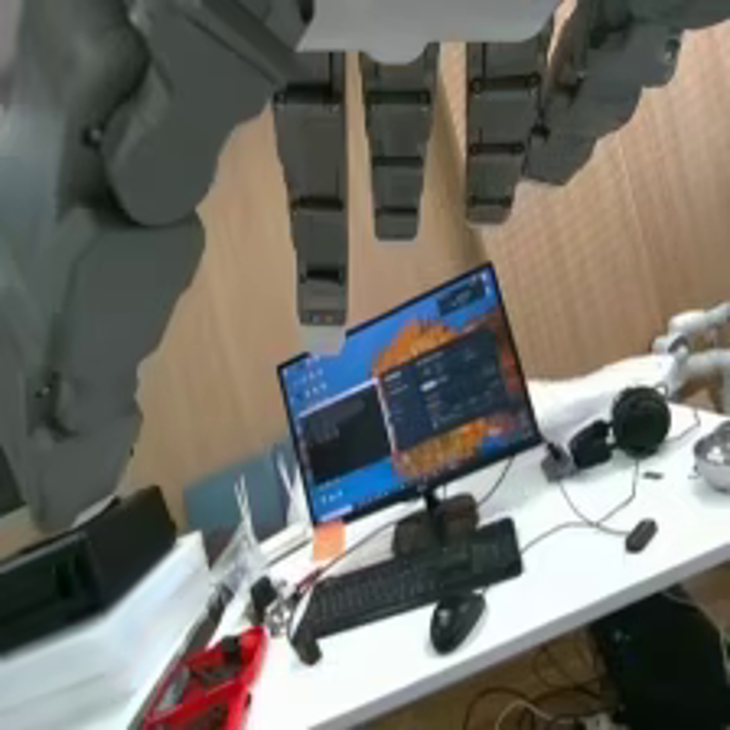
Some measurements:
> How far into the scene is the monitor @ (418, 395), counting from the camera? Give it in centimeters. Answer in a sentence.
Along the camera's viewing axis, the monitor @ (418, 395) is 103.3 centimeters out.
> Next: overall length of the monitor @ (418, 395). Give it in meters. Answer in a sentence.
The true length of the monitor @ (418, 395), not its pixel size, is 0.537 meters.
